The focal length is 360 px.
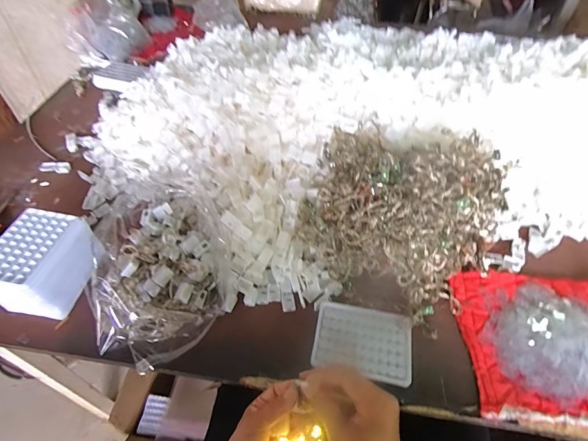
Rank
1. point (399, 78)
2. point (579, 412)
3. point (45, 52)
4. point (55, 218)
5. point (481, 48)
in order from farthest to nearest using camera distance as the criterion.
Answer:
point (45, 52)
point (481, 48)
point (399, 78)
point (55, 218)
point (579, 412)

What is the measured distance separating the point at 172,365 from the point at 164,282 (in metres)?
0.114

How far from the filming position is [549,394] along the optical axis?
465 millimetres

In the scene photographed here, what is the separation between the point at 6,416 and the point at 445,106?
1.481 m

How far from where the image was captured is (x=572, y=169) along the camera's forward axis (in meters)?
0.671

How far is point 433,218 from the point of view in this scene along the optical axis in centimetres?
50.5

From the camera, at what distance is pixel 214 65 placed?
672mm

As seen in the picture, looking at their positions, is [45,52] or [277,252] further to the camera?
[45,52]

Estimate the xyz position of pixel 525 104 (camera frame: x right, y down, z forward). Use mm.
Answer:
(432, -217, 678)

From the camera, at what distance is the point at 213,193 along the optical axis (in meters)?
0.613

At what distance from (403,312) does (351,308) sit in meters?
0.072

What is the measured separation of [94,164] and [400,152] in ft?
2.010

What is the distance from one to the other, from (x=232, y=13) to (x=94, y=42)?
43.6 cm

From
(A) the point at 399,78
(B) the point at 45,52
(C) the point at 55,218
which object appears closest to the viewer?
(C) the point at 55,218

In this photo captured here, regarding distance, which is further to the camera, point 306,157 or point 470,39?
point 470,39

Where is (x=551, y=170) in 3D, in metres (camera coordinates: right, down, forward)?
(0.476, -0.093, 0.670)

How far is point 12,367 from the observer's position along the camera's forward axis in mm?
1157

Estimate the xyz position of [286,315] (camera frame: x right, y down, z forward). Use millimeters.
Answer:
(-12, 143, 543)

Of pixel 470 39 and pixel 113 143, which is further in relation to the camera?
pixel 470 39

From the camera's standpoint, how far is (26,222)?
0.531 m

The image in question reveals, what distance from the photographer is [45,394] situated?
1.134 metres

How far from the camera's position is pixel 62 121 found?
33.61 inches

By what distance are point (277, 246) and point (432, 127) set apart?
374 mm
